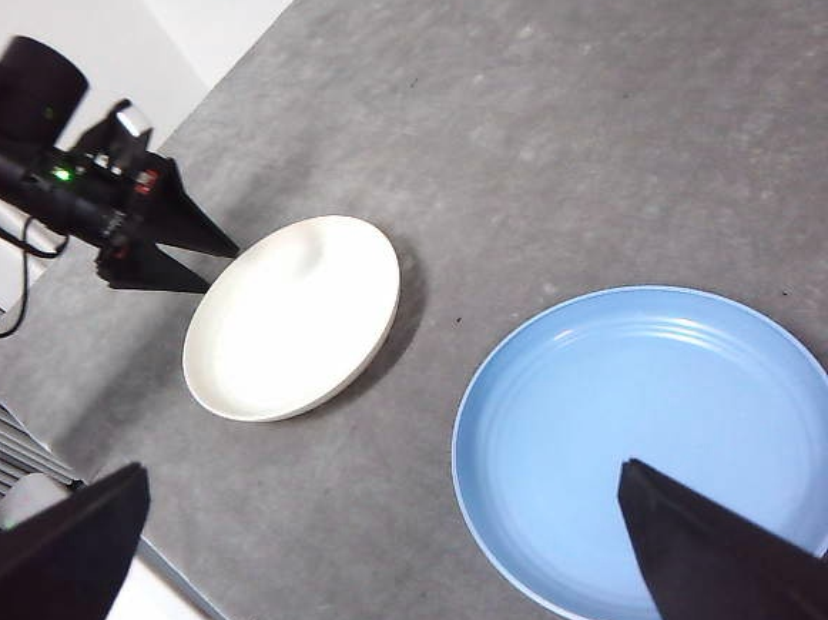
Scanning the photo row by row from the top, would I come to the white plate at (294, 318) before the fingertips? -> yes
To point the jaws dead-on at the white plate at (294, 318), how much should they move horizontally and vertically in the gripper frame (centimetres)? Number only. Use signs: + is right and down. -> -7.6, 11.7
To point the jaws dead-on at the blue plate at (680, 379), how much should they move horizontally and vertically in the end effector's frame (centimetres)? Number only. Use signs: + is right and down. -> 17.0, 9.0
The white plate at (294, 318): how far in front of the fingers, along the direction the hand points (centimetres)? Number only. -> 40.4
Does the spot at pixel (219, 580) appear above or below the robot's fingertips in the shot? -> below
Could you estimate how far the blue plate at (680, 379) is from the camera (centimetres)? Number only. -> 37.0
